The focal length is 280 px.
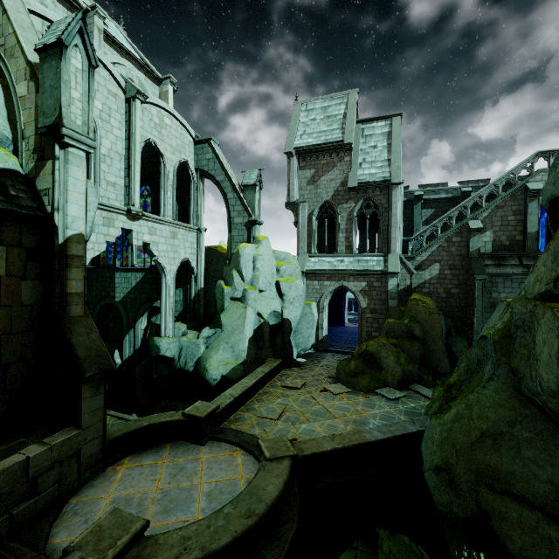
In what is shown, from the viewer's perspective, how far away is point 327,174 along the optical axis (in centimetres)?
2233

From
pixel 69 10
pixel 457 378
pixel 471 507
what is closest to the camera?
pixel 471 507

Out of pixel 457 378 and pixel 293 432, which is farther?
pixel 293 432

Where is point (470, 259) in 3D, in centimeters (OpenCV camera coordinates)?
(1297, -134, 1900)

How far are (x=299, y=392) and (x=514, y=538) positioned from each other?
924cm

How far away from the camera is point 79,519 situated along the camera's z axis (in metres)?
6.56

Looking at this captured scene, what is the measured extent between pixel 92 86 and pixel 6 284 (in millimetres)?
6118

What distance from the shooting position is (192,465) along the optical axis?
8461mm

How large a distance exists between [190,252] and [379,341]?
1356 cm

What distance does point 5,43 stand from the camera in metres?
8.62

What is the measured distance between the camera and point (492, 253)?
61.4 ft

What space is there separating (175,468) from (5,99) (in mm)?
12719

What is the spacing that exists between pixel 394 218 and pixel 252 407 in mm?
15976

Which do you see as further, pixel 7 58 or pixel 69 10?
pixel 69 10

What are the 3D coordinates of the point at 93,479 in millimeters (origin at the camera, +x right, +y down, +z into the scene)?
(-5191, 5606, 7816)

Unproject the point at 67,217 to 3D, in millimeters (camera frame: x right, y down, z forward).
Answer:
(-5932, -1749, 7828)

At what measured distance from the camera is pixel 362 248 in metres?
31.4

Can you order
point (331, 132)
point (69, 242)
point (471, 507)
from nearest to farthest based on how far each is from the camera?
point (471, 507), point (69, 242), point (331, 132)

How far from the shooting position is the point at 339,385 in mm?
14406

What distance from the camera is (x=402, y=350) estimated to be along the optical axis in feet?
52.1

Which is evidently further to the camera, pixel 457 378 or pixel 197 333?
pixel 197 333

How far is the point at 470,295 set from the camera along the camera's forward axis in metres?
18.9

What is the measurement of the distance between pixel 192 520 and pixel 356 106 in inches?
1102
